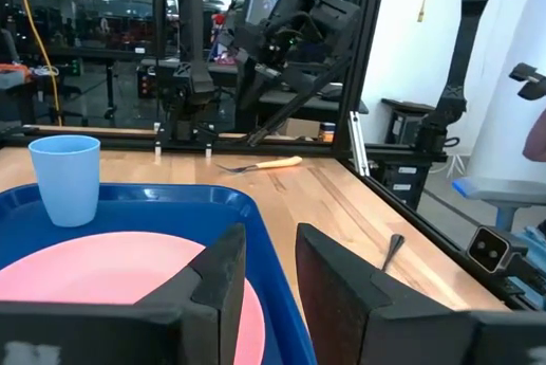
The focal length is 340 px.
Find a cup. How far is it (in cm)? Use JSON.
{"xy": [69, 188], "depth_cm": 41.4}
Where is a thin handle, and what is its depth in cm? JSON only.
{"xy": [294, 160], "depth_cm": 74.6}
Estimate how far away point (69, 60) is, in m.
3.199
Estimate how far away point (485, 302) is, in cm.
37.6
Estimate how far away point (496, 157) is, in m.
3.100
